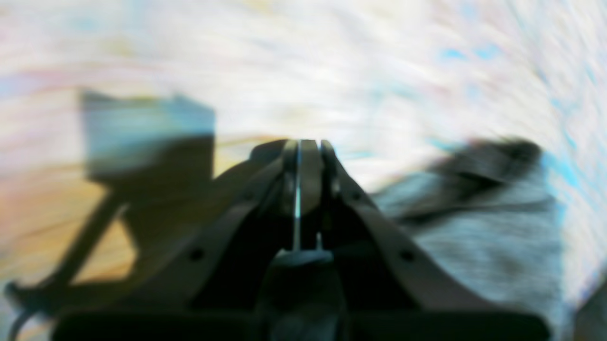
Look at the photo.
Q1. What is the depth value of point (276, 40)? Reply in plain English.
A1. 0.117 metres from the camera.

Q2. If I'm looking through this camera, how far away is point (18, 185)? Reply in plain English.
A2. Its depth is about 0.091 metres.

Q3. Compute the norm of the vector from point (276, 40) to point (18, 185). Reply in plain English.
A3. 0.114 metres

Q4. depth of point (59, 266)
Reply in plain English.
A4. Its depth is about 0.101 metres.

